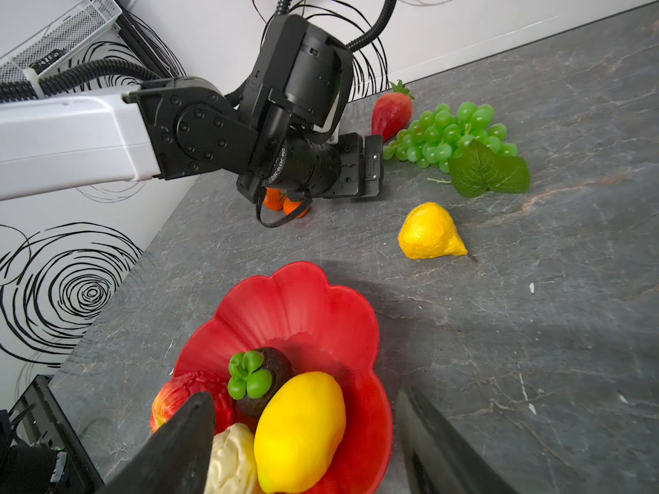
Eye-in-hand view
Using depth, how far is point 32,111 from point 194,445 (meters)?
0.216 m.

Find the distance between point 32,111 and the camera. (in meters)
0.157 m.

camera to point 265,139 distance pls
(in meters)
0.235 m.

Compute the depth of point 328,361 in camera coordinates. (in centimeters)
28.7 cm.

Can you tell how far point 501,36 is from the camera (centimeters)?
47.3 cm.

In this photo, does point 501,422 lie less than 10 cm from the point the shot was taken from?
No.

